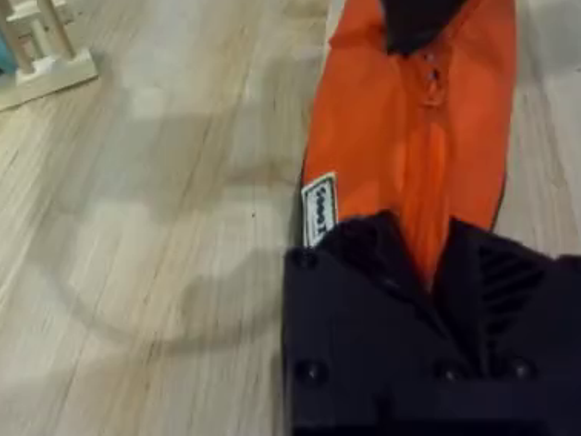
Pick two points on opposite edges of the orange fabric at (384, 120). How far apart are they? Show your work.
Real span ≈ 8.1 cm
Opposite edges: (312, 113), (508, 133)
Span in pixels = √((508 - 312)² + (133 - 113)²) = 197 px
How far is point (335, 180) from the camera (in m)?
0.217
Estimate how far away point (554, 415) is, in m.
0.099
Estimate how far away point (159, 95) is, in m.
0.348
